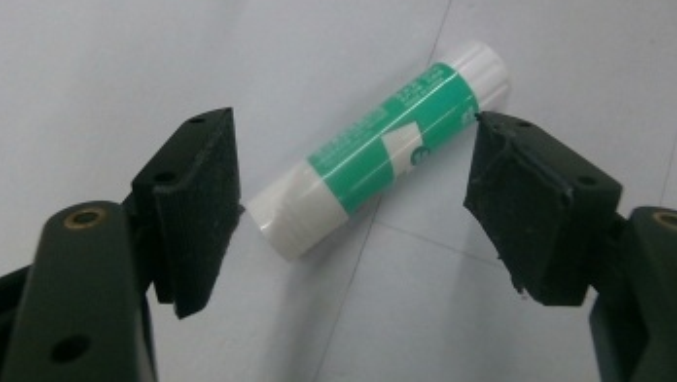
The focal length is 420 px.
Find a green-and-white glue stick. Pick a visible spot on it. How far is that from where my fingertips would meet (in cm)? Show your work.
Where the fingertips would meet: at (345, 163), depth ~ 10.8 cm
Green-and-white glue stick: at (308, 203), depth ~ 13.6 cm
Ahead = object depth - fingertip depth = 13.6 - 10.8 = 2.8 cm
Right of the fingertips ~ -1.1 cm
Down from the fingertips ~ 1.2 cm
Straight-line distance = sqrt(ahead**2 + right**2 + down**2) = sqrt(2.8**2 + (-1.1)**2 + 1.2**2) = 3.2 cm
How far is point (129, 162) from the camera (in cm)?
16.8
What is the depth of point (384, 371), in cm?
14.4
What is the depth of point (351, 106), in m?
0.163
